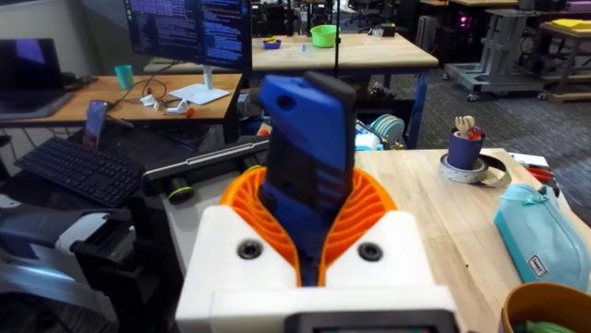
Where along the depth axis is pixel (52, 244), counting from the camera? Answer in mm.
336 millimeters

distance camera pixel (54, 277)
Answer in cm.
36.2 centimeters

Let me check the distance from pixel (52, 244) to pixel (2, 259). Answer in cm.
10.2 centimeters

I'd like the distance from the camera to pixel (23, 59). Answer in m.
1.566 meters

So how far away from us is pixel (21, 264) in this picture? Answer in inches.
14.7 inches

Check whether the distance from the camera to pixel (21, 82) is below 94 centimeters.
nope

